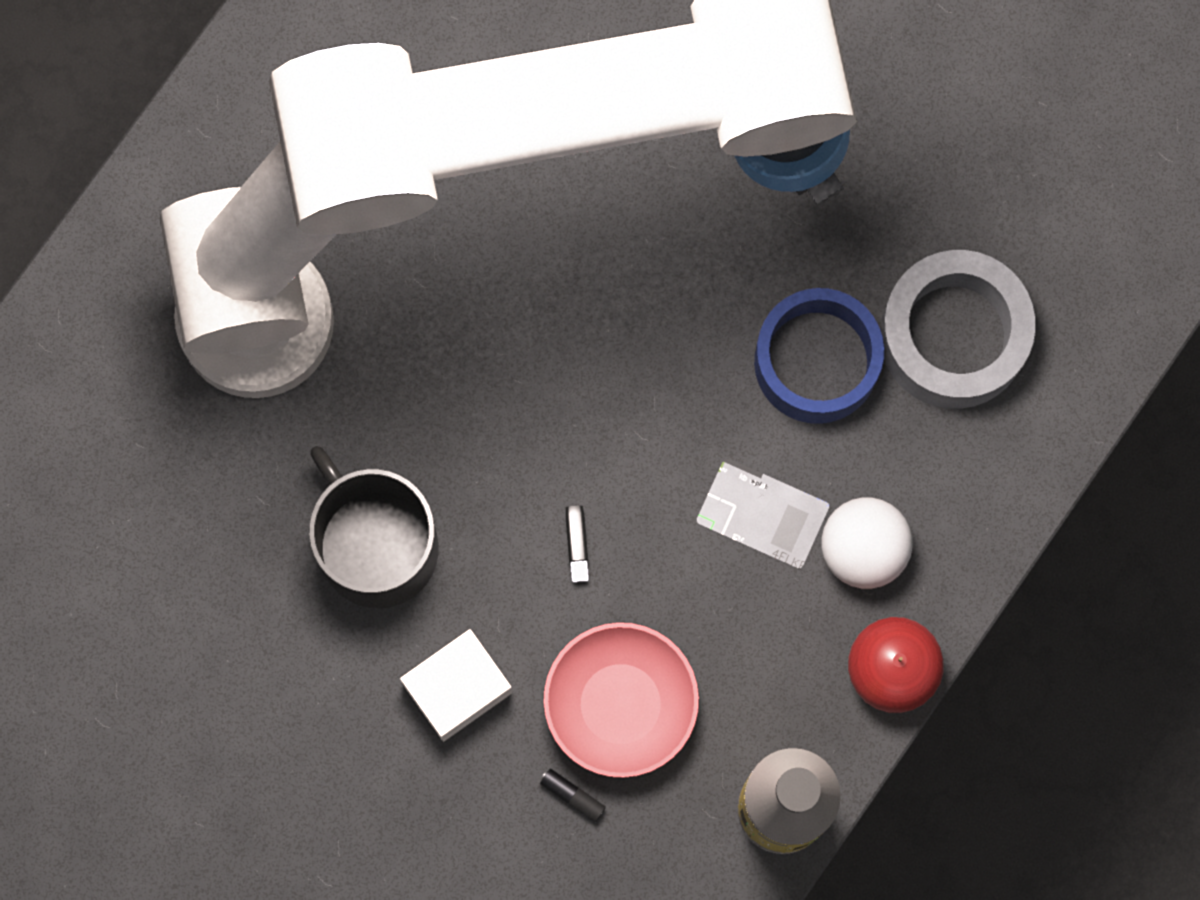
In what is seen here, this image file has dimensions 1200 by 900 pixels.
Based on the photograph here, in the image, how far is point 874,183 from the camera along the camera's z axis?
2717 mm

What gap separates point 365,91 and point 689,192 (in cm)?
55.6

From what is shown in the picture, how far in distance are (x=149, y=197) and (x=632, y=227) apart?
365mm

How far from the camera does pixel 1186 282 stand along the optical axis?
2706 mm

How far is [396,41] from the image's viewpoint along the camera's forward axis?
273.3 centimetres

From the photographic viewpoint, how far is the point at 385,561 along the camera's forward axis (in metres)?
2.66

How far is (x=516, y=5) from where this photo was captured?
8.983 feet

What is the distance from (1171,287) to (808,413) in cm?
29.8

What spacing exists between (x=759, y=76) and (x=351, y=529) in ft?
1.90

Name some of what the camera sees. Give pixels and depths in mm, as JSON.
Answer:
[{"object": "battery", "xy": [572, 795], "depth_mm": 2625}, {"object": "box", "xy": [456, 685], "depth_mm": 2607}]

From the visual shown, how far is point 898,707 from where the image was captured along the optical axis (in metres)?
2.61

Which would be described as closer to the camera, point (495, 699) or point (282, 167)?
point (282, 167)

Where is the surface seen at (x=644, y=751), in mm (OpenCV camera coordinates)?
(33, 221, 2631)

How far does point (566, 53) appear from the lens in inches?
88.62

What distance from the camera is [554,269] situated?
2.70 m

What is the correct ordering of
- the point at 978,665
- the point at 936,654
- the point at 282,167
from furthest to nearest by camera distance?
the point at 978,665, the point at 936,654, the point at 282,167

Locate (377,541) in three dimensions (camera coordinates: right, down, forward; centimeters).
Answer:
(-16.5, 6.8, 266.5)

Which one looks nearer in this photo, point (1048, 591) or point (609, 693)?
point (609, 693)
